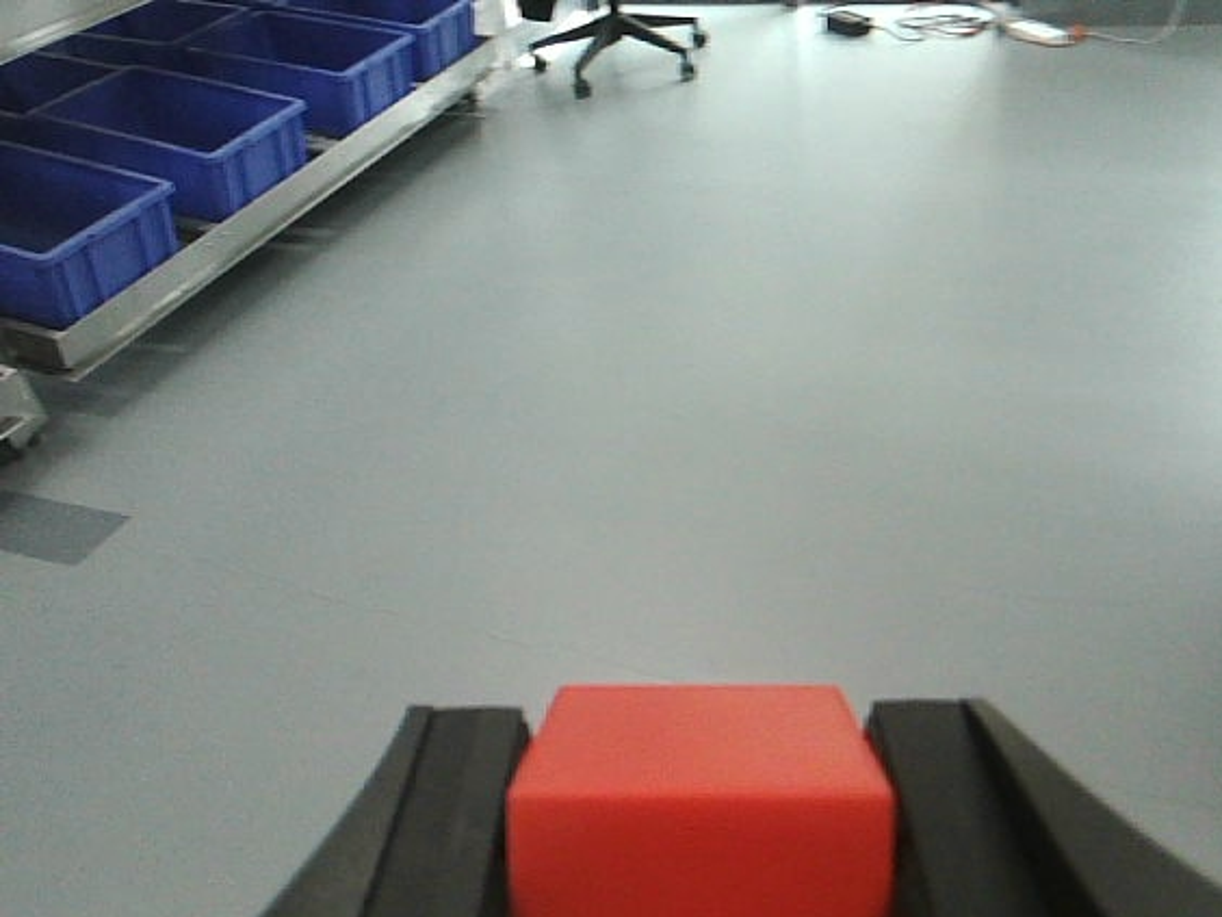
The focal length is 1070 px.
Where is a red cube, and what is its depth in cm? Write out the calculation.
Location: (700, 855)
Opposite edges: (510, 863), (891, 863)
Size in the image = 891 - 510 = 381 px
Real size: about 3.4 cm
Depth = focal length * real size / size in the image = 1070 * 3.4 / 381 = 9.5 cm
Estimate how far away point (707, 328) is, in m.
2.179
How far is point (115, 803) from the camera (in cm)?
129.4
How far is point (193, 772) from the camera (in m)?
1.316
